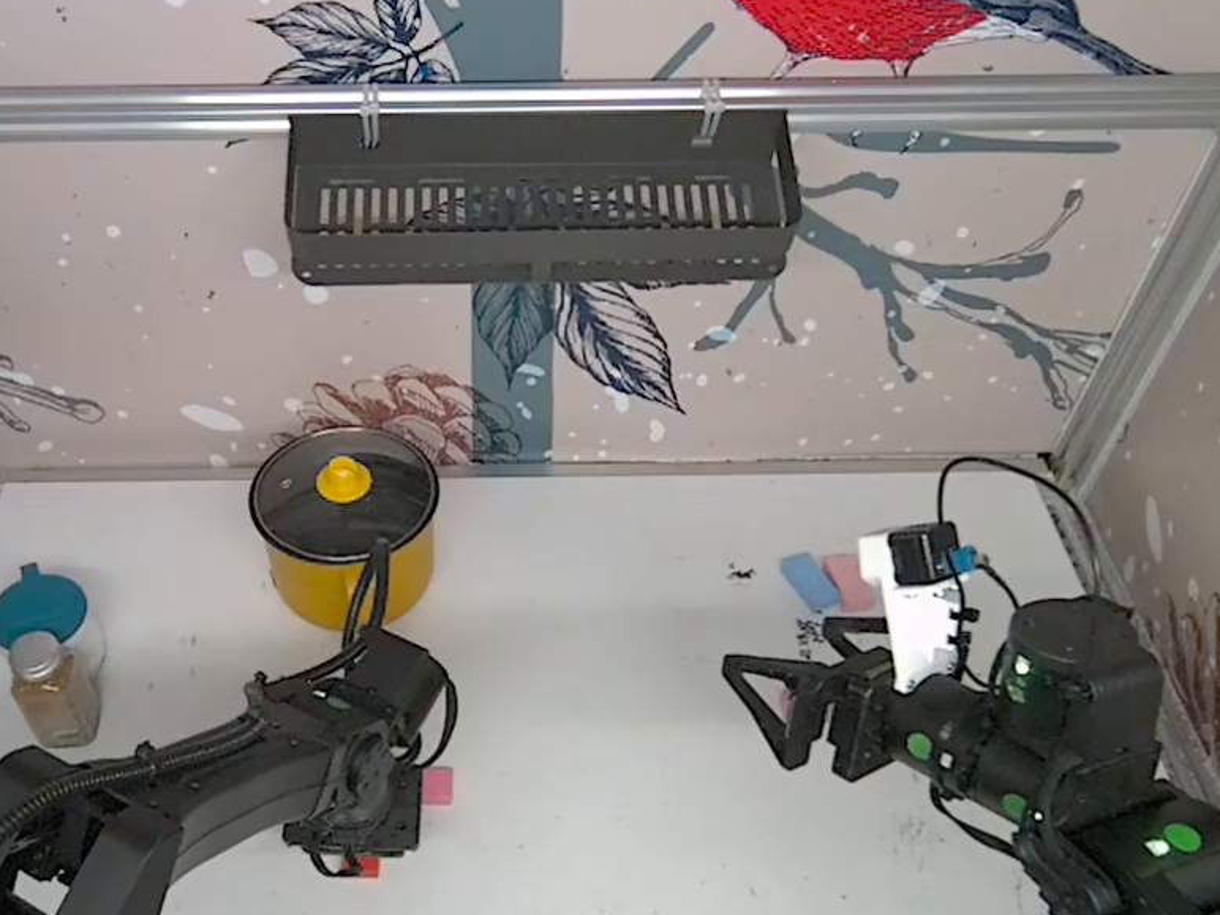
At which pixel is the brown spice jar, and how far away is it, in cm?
(56, 680), 96.4 cm
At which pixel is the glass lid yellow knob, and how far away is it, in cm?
(327, 495), 103.5 cm
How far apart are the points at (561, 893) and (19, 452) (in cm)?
76.0
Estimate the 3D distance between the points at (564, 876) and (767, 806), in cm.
18.3
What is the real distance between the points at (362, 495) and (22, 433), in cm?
44.7
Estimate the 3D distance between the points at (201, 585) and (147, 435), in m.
0.21
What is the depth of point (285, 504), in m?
1.08
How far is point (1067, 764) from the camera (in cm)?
55.6
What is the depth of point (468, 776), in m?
1.00
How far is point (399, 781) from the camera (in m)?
0.87
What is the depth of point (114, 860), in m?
0.49
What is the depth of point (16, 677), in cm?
95.8
